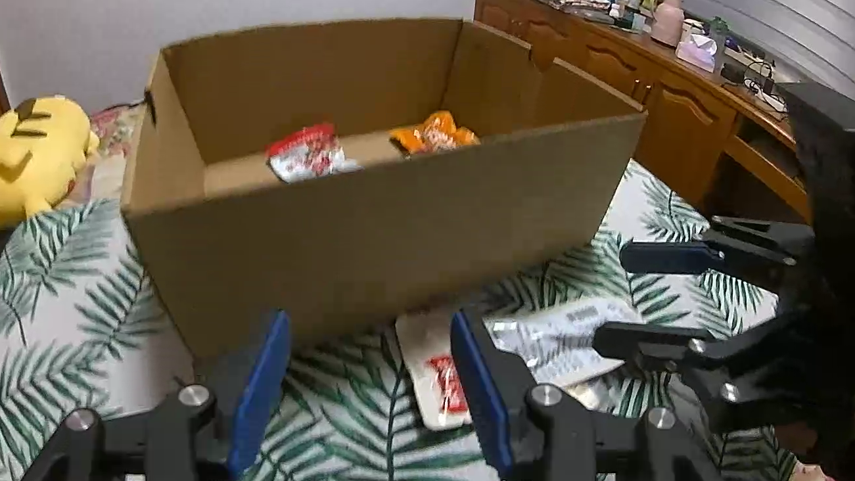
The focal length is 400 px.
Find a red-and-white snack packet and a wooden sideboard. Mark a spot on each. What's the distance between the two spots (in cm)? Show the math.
Red-and-white snack packet: pixel (310, 158), depth: about 36.1 cm
Wooden sideboard: pixel (639, 72), depth: about 120.5 cm
Offset across the image: about 116.0 cm
Depth offset = 120.5 - 36.1 = 84.4 cm
Straight-line distance = sqrt(offset across the image^2 + depth offset^2) = sqrt(116.0^2 + 84.4^2) = 143.5 cm
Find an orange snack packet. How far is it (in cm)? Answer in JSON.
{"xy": [435, 131], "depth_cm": 39.5}
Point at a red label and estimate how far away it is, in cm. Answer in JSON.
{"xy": [441, 381], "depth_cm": 19.9}
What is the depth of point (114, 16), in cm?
140.8
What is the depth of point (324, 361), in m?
0.219
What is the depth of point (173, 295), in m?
0.153
